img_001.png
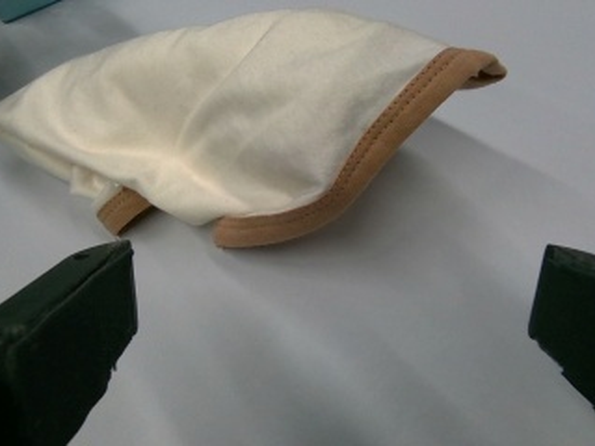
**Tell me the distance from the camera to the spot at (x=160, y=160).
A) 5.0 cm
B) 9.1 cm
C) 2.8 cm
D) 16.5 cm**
D) 16.5 cm

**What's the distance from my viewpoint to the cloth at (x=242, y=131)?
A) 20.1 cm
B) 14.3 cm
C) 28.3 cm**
B) 14.3 cm

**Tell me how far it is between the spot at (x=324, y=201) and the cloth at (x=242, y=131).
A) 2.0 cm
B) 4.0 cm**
B) 4.0 cm

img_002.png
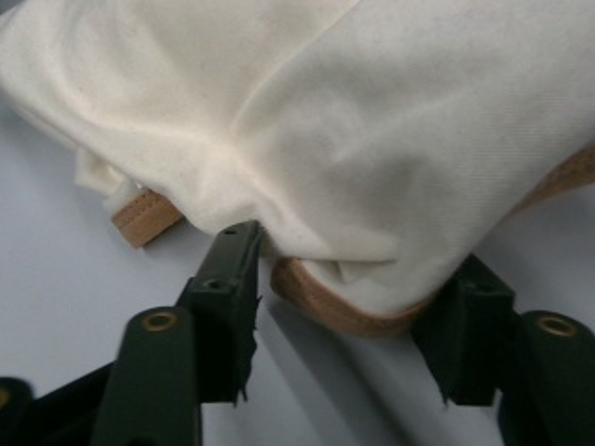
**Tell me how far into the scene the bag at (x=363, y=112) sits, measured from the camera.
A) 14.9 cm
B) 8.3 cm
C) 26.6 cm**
B) 8.3 cm

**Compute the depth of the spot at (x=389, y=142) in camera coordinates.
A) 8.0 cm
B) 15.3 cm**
A) 8.0 cm

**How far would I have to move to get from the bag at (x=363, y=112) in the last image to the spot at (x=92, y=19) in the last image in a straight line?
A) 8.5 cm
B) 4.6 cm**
A) 8.5 cm

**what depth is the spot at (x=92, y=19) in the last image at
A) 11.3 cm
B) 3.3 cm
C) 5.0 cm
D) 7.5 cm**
A) 11.3 cm

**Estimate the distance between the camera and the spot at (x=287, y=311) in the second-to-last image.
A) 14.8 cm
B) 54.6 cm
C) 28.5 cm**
A) 14.8 cm

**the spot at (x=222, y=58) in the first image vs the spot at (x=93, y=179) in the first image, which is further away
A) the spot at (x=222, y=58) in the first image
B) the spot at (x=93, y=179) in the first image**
B) the spot at (x=93, y=179) in the first image

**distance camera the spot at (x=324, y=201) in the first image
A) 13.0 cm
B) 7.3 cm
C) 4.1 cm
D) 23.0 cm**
A) 13.0 cm

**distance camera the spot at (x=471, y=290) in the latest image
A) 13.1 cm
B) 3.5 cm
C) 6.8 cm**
C) 6.8 cm

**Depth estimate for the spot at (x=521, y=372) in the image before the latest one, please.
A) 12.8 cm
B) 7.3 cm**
A) 12.8 cm

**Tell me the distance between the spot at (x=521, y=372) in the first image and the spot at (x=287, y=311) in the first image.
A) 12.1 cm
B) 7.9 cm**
B) 7.9 cm

